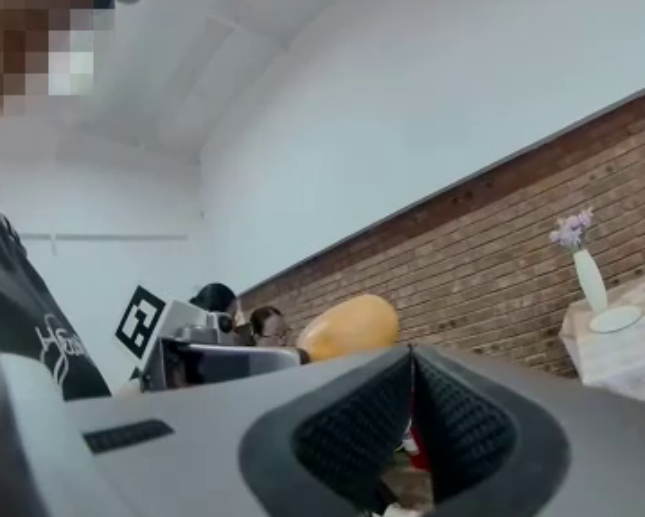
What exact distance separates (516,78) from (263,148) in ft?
6.289

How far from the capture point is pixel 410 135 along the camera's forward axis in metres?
1.237

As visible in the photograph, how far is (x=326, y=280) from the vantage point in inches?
77.19

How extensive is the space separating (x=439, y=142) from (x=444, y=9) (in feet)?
2.670

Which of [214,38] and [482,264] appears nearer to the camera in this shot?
[482,264]

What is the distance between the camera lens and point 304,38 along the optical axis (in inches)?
71.36

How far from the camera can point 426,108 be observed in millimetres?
1153

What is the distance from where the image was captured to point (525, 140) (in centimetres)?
84.1

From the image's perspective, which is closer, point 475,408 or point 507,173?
point 475,408

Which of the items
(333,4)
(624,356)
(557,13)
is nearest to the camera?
(624,356)

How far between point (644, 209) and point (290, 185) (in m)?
2.073

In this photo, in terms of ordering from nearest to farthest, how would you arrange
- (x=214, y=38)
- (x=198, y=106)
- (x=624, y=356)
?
(x=624, y=356)
(x=214, y=38)
(x=198, y=106)

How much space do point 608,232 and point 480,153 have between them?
2.247ft

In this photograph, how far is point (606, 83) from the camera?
0.542 metres

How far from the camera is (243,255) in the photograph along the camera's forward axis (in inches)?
97.99

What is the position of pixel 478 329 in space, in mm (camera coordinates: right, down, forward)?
(760, 387, 1214)

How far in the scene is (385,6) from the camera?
49.72 inches

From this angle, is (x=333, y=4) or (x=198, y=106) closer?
(x=333, y=4)

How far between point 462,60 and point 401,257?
1123 millimetres

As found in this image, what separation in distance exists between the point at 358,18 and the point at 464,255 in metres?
1.715

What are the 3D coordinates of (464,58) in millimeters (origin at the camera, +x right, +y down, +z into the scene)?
(640, -983, 973)

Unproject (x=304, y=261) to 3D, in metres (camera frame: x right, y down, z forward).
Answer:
(-0.126, 0.019, 1.973)

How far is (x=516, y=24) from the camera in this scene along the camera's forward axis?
29.72 inches
